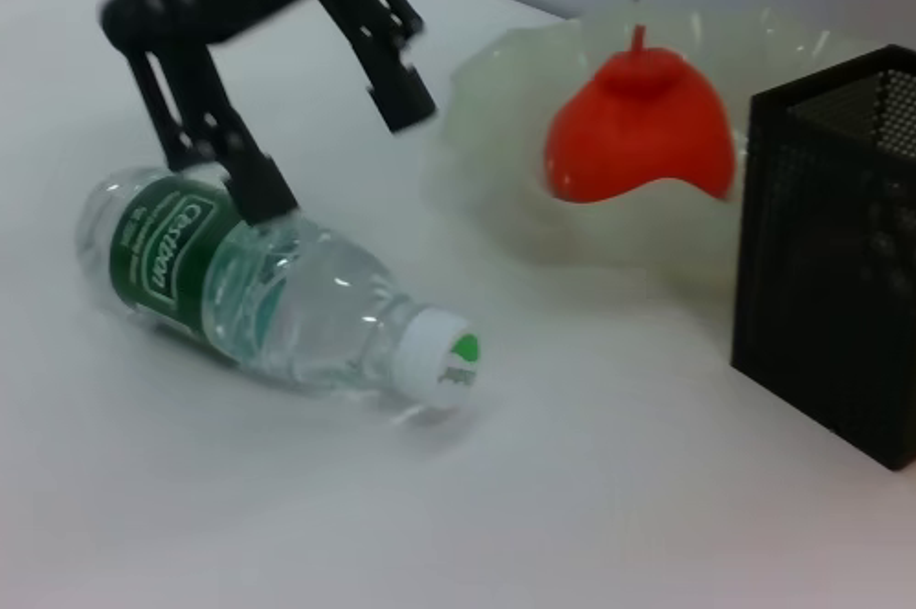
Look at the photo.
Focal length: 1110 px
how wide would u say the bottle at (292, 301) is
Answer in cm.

6.0 cm

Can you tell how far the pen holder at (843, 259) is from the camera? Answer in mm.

357 mm

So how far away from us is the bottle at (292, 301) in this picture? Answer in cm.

40.0 cm

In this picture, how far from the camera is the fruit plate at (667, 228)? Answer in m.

0.444 m

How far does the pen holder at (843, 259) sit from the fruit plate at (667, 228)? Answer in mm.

93 mm

